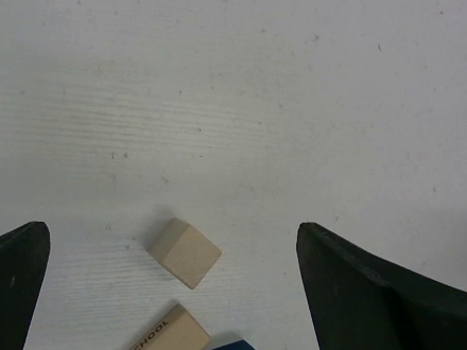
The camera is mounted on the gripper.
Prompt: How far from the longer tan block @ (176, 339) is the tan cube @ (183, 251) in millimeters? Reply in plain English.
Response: I'd say 62 mm.

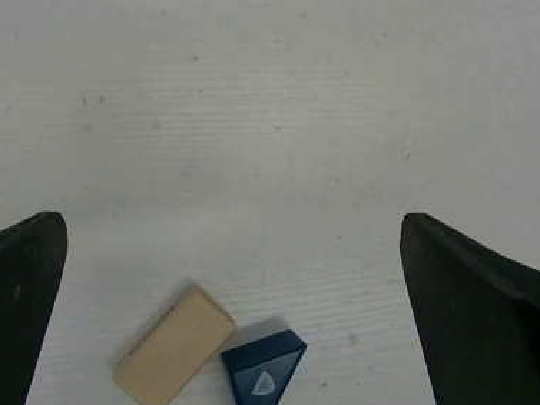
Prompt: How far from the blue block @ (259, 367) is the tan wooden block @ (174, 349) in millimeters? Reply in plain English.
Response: I'd say 43 mm.

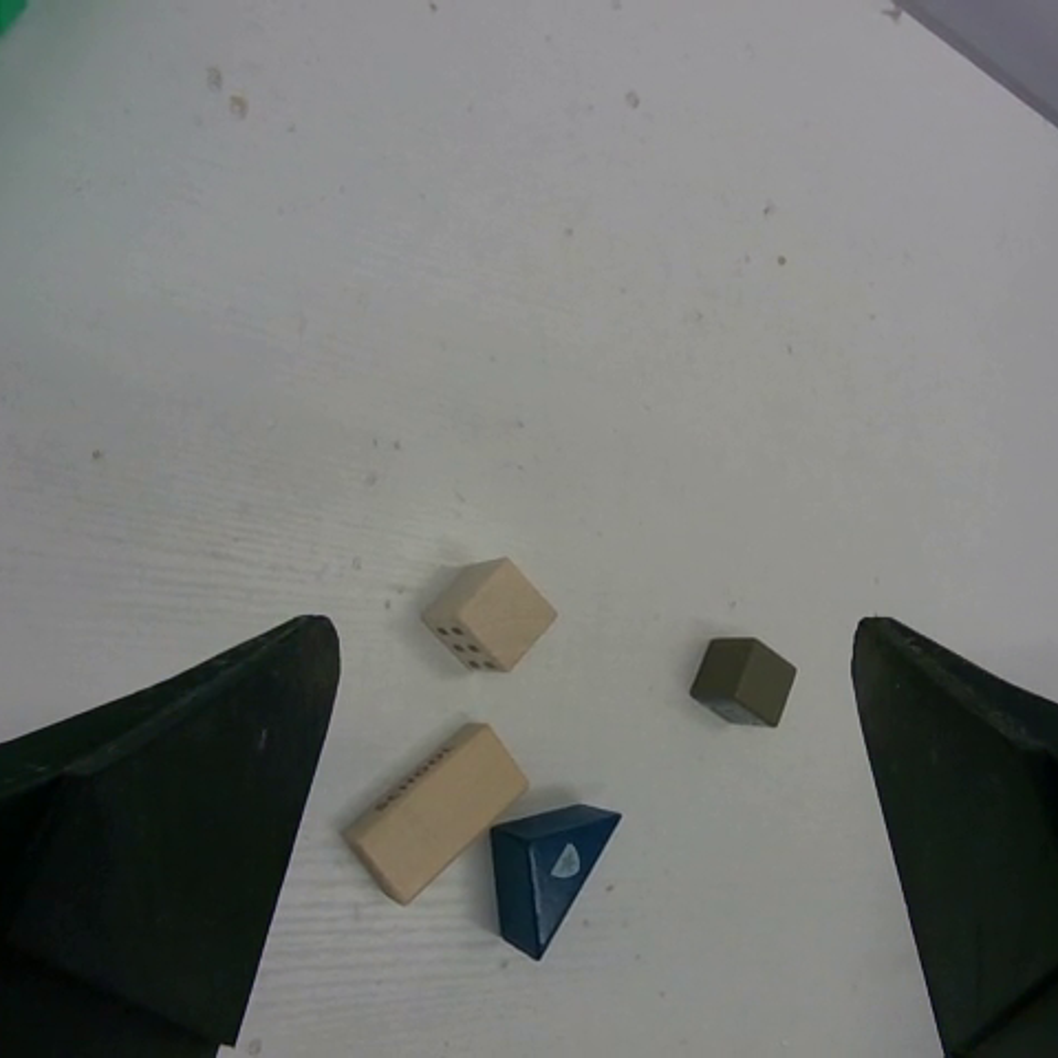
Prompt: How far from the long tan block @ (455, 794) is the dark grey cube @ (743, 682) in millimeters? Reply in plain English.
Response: I'd say 128 mm.

